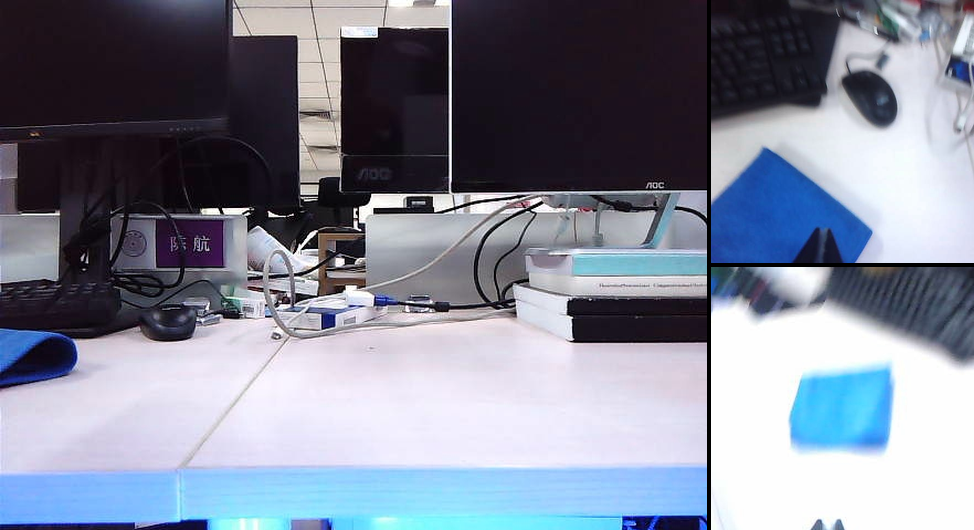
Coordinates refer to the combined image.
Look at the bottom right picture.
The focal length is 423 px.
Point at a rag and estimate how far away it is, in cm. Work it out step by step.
Location: (842, 407)
Endpoints: (792, 408), (891, 408)
Span in the image = 891 - 792 = 99 px
Physical span ≈ 14.7 cm
Depth = focal length * physical span / span in the image = 423 * 14.7 / 99 = 62.8 cm
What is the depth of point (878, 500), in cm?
49.9
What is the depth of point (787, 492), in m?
0.522
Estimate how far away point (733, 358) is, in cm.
73.9
